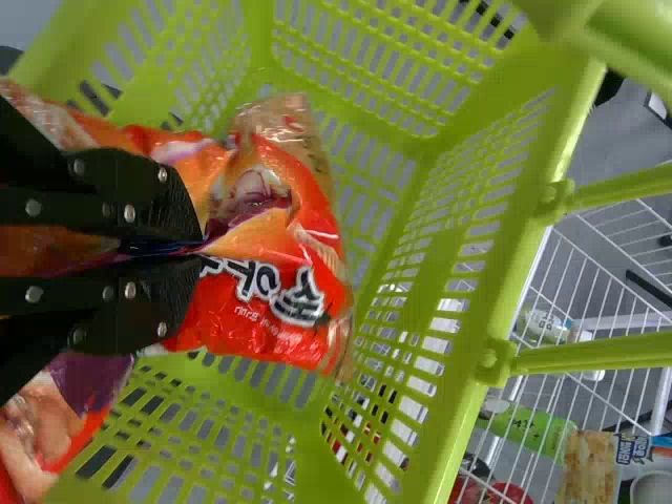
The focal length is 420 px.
What distance separates the spot at pixel column 70, row 215 from the camera, in inches? No need to be exact.
roughly 4 inches
From this vantage point, how far off is the spot at pixel column 76, row 202, in inches? No need to be exact.
roughly 4 inches
how far away is the spot at pixel column 70, row 337 from the camera in this shot
In inches, please. No need to be exact.
roughly 4 inches
The spot at pixel column 87, row 203 closer than 2 inches to the lens? (Y/N)
N
How far away does the spot at pixel column 102, row 337 sit from the point where this was shot, in inches? No need to be exact.
roughly 5 inches
